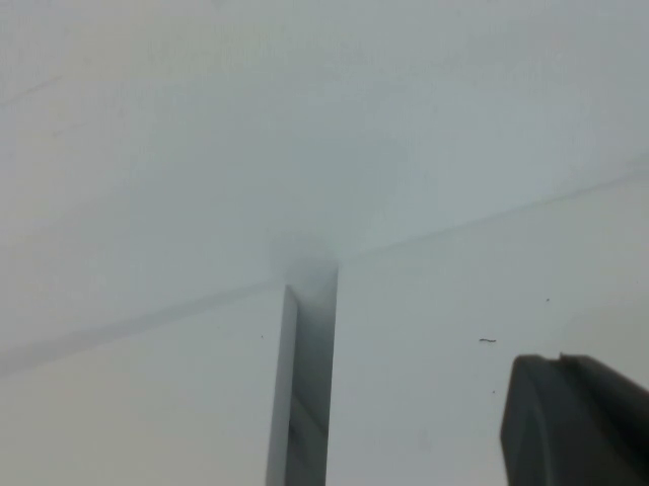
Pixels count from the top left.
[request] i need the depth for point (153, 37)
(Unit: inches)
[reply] The camera is 20.2 in from point (153, 37).
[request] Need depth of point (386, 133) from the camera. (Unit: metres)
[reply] Maybe 0.563 m.
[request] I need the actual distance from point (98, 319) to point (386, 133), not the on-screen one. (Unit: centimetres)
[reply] I'd say 41.3 cm.
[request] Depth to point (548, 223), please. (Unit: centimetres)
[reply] Depth: 57.7 cm.
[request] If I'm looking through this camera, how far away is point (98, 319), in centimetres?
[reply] Estimated at 73.4 cm.
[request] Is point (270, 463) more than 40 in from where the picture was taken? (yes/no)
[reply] No
